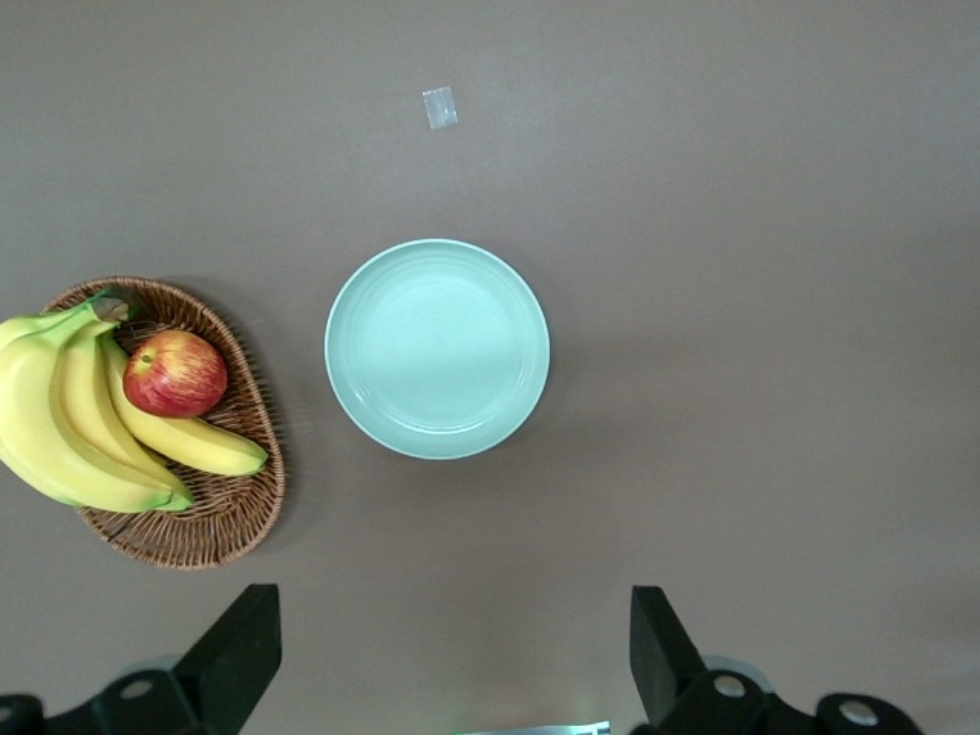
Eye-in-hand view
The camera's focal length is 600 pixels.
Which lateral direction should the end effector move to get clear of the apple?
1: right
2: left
1
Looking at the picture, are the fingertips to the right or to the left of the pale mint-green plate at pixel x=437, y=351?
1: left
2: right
2
